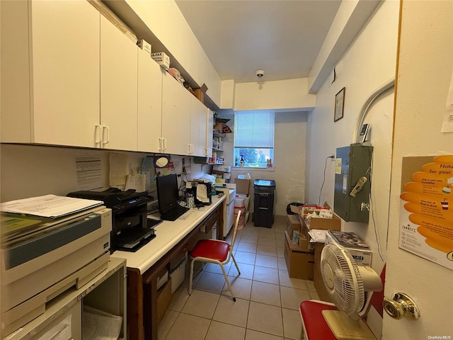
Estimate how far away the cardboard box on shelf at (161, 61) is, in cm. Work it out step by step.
Endpoints: (151, 53), (168, 68)
True size ≈ 20.0 cm
Apparent size = √((168 - 151)² + (68 - 53)²) = 23 px
Focal length ≈ 180 px
Distance = focal length · true size / apparent size = 180 · 20.0 / 23 = 156.5 cm
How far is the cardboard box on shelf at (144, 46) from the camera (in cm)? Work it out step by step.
Endpoints: (137, 40), (151, 50)
True size ≈ 13.6 cm
Apparent size = √((151 - 137)² + (50 - 40)²) = 17 px
Distance = focal length · true size / apparent size = 180 · 13.6 / 17 = 144.0 cm
